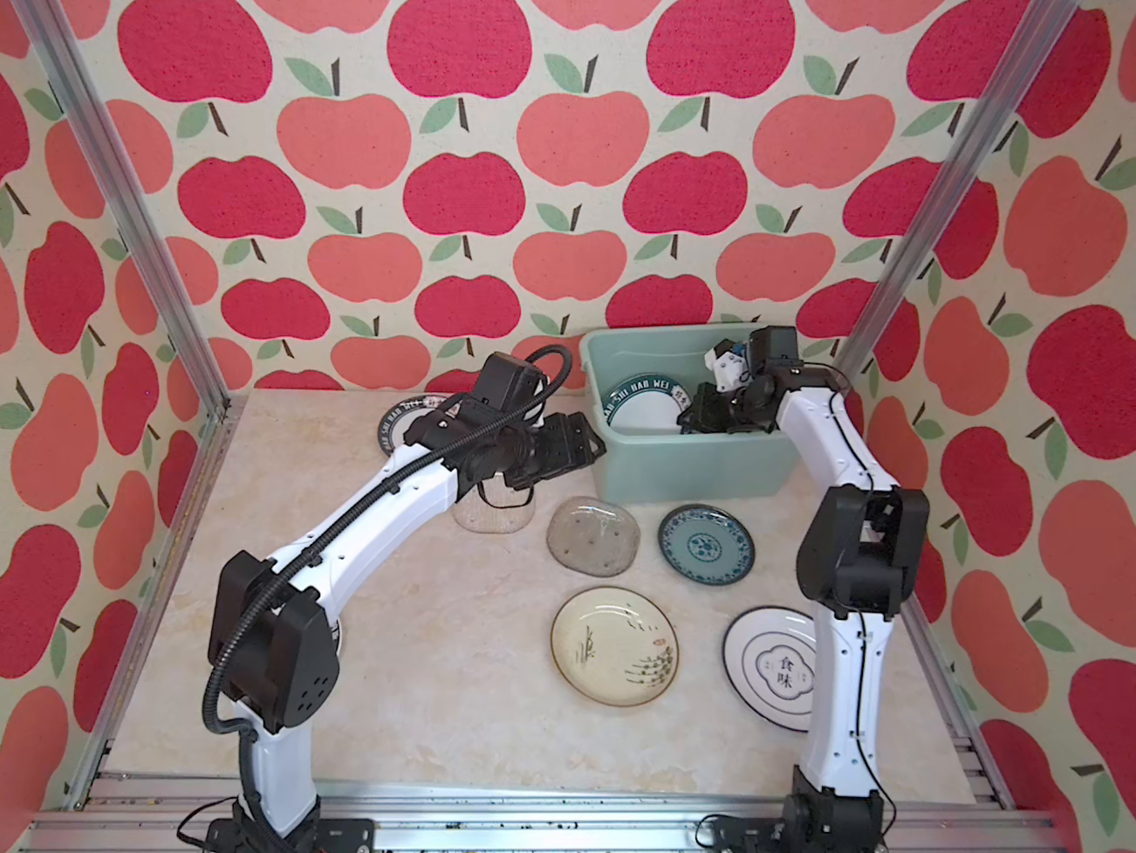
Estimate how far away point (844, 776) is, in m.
0.66
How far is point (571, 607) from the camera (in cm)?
93.5
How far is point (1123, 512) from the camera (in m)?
0.68
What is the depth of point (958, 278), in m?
0.93
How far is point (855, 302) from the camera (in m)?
1.10
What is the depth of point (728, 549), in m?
1.02
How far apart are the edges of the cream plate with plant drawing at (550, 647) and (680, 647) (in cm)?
18.3
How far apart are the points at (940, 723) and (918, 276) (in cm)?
66.9
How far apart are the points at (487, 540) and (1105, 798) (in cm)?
79.9
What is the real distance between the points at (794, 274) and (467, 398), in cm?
71.6
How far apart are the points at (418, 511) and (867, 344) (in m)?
0.96
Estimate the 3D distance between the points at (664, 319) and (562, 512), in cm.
39.9
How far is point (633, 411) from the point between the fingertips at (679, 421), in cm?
8.8
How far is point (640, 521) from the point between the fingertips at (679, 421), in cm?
17.6
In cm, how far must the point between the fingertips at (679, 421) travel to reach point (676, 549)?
20.8
